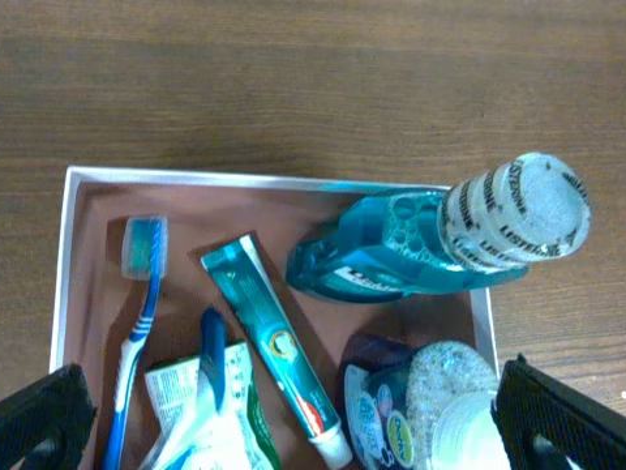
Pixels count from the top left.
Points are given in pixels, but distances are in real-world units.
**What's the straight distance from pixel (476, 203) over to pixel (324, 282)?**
~12.1 centimeters

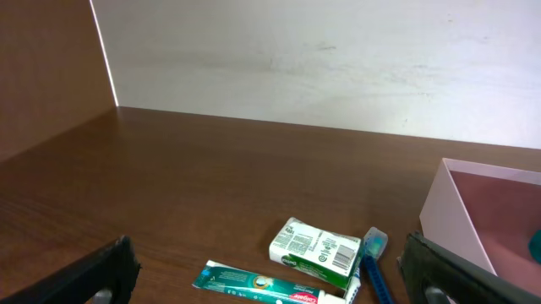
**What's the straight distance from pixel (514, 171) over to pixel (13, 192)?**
~65.7 centimeters

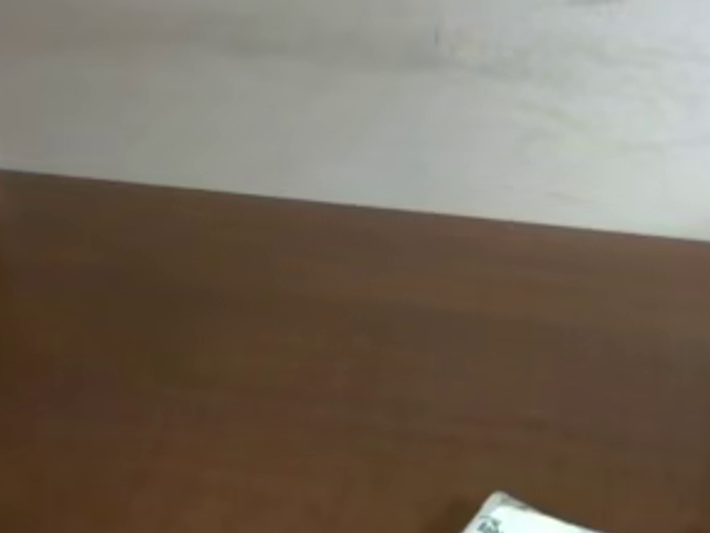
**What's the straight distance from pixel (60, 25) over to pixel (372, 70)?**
~26.2 centimeters

